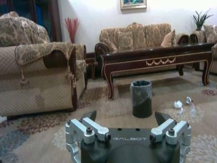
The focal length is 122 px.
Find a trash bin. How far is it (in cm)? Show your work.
Location: (141, 98)
Opposite edges: (131, 99), (151, 98)
Size in pixels = √((151 − 131)² + (99 − 98)²) = 20 px
Real size ≈ 21.0 cm
Depth = focal length × real size / size in pixels = 122 × 21.0 / 20 = 128.1 cm
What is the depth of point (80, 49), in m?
2.223
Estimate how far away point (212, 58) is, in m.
1.820
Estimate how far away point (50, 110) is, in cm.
151.1
